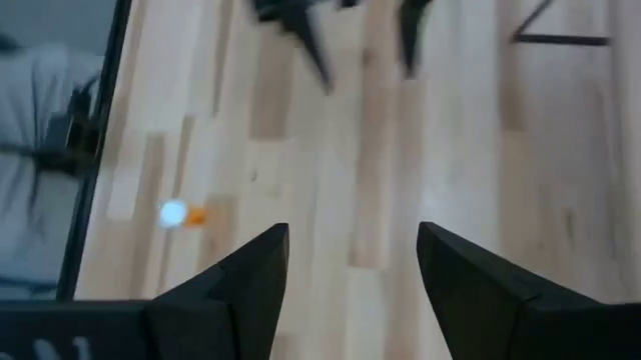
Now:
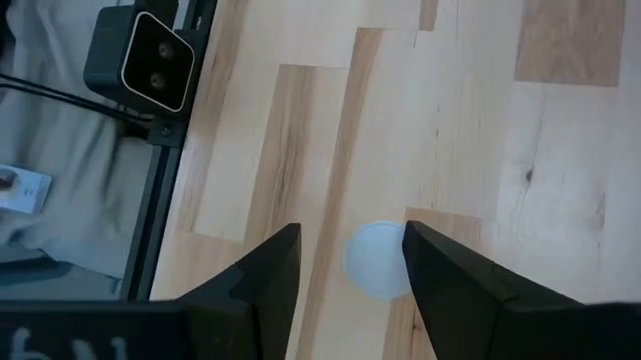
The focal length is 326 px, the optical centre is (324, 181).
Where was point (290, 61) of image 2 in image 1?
[152, 129]
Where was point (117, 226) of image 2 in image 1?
[43, 236]
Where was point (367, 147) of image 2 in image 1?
[190, 168]
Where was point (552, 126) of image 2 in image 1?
[263, 154]
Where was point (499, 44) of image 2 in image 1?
[243, 120]
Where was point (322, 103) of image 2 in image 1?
[168, 149]
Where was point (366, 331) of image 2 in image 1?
[192, 248]
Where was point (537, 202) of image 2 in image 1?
[258, 185]
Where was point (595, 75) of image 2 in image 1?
[278, 133]
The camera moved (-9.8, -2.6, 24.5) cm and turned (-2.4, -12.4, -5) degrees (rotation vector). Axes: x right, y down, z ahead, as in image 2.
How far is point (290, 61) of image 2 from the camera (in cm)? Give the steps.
In image 1: (152, 129)
Lens distortion: small
Corrected for the turn = (152, 129) rotated by (2.4, 12.4, 5) degrees = (238, 109)
Disparity in x = 238 − 290 = -52 px
Pixels from centre = 238 − 324 = -86 px
Depth = (focal length × move right − pixels from centre × move ahead) ÷ disparity = (326 × (-9.8) − (-86) × 24.5) ÷ (-52) = (-3194.8 − (-2107)) ÷ (-52) = -1087.8 ÷ (-52) = 20.9 cm
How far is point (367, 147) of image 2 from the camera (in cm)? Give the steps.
In image 1: (190, 168)
Lens distortion: small
Corrected for the turn = (190, 168) rotated by (2.4, 12.4, 5) degrees = (269, 147)
Disparity in x = 269 − 367 = -98 px
Pixels from centre = 269 − 324 = -55 px
Depth = (focal length × move right − pixels from centre × move ahead) ÷ disparity = (326 × (-9.8) − (-55) × 24.5) ÷ (-98) = (-3194.8 − (-1347.5)) ÷ (-98) = -1847.3 ÷ (-98) = 18.8 cm
